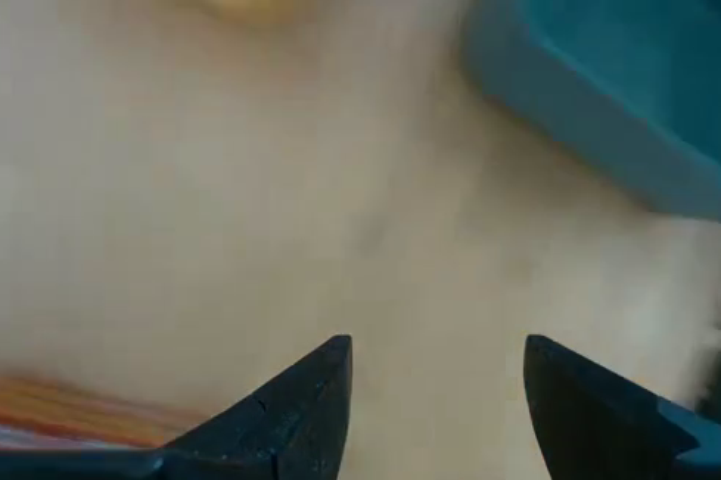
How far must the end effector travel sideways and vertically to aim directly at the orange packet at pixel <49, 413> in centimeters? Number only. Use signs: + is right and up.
[-15.0, -6.5]
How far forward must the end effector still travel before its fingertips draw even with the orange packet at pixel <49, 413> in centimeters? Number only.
6.4
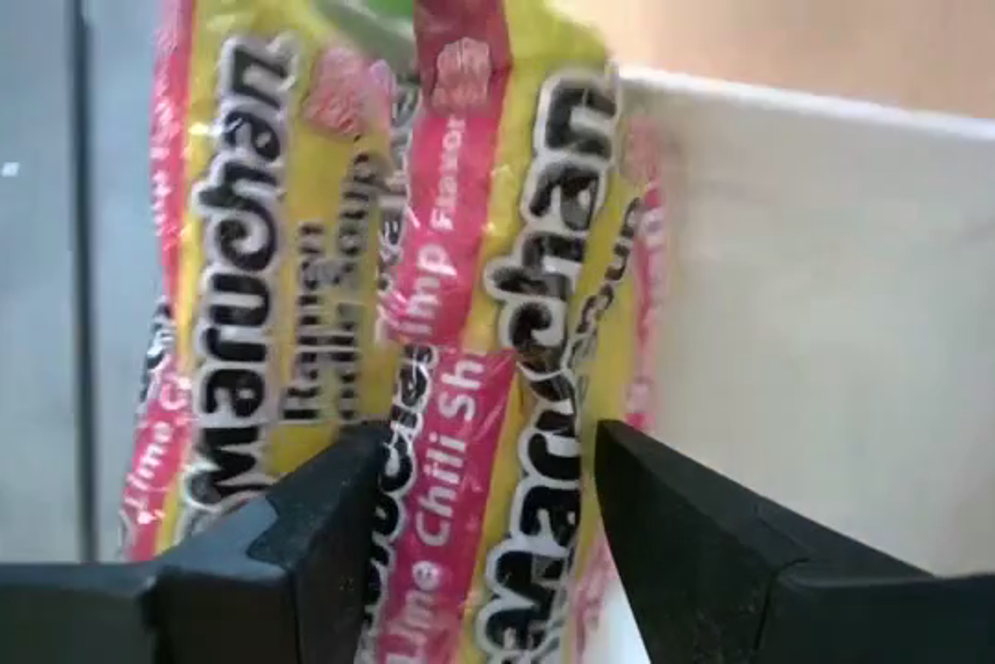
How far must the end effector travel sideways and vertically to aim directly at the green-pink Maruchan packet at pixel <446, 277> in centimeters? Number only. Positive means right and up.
[-0.8, 3.5]
